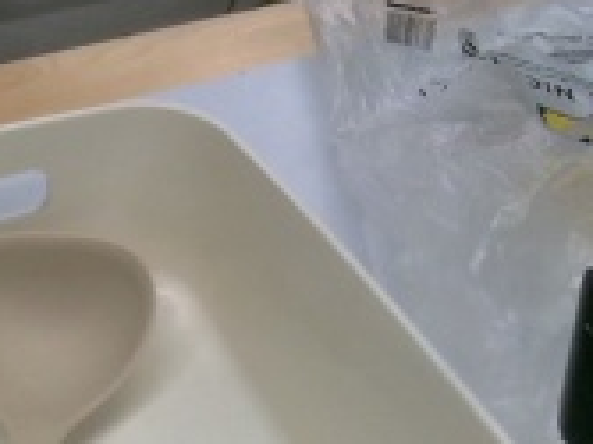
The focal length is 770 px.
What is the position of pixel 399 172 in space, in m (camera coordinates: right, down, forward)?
(0.053, -0.027, 0.440)

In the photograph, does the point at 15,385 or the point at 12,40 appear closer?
the point at 15,385

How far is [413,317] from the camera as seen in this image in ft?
1.206

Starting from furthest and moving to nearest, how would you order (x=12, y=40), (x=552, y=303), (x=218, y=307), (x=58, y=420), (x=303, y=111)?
(x=12, y=40) → (x=303, y=111) → (x=552, y=303) → (x=218, y=307) → (x=58, y=420)

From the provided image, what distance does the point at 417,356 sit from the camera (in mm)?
230

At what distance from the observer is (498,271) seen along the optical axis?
1.302 ft

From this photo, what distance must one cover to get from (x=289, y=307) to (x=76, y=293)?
0.283 ft

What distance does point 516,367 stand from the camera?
357mm

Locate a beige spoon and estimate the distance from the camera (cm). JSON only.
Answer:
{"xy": [40, 353], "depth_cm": 29.1}

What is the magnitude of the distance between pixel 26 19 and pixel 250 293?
1.534 m

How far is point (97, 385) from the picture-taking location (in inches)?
11.09

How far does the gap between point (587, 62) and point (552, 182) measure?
0.483 ft

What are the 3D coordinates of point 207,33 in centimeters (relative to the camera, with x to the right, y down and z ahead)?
(-6.5, -13.5, 55.9)

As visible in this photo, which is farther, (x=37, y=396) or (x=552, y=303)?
(x=552, y=303)

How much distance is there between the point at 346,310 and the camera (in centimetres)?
25.2

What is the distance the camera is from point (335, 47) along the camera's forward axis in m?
0.468

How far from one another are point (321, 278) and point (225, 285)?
6.7cm

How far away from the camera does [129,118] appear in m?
0.289
